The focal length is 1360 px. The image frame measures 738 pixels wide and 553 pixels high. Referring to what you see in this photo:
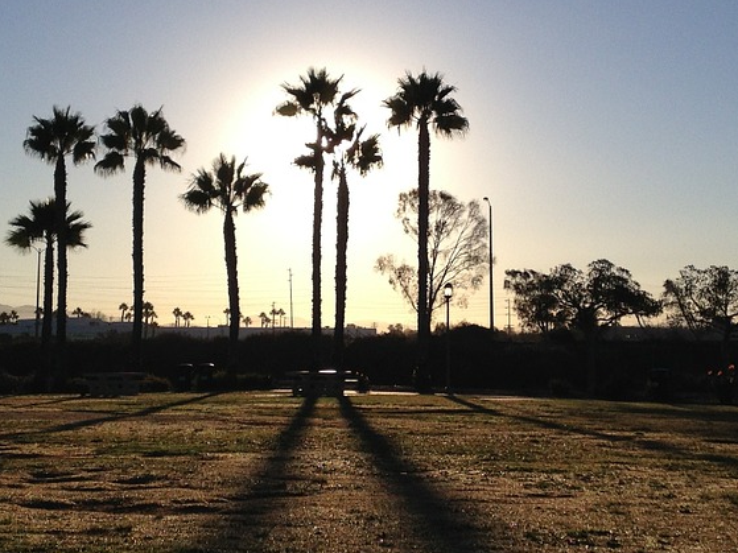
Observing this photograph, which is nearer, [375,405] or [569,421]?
[569,421]

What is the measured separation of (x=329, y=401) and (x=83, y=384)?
42.3ft

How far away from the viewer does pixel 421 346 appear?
50.3m

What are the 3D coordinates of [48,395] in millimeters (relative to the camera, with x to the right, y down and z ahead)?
(-10896, 4029, 47120)

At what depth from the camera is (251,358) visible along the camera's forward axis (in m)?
76.3

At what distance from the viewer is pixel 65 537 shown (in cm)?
1219

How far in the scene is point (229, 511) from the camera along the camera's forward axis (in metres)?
14.1

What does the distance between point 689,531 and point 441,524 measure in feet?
7.66

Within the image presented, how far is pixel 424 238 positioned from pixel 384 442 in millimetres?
24093

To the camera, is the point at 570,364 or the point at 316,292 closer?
the point at 316,292

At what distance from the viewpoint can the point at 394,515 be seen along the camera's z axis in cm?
1375

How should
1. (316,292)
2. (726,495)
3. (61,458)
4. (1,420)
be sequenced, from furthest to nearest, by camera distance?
(316,292), (1,420), (61,458), (726,495)

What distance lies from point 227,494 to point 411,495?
2075 mm

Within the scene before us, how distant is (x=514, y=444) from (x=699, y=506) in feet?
28.3

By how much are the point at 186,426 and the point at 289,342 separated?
50.2 meters

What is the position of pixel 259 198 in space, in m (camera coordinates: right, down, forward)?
(-4.89, -3.49, 61.25)

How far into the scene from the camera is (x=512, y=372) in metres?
69.7

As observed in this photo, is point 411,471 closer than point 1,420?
Yes

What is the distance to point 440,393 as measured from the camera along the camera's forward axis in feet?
156

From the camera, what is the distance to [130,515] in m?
13.8

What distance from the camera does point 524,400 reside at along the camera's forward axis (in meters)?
41.8

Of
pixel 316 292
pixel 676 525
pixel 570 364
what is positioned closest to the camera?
pixel 676 525

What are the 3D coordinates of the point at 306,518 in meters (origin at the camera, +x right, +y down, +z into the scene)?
(-0.60, 2.38, 13.60)
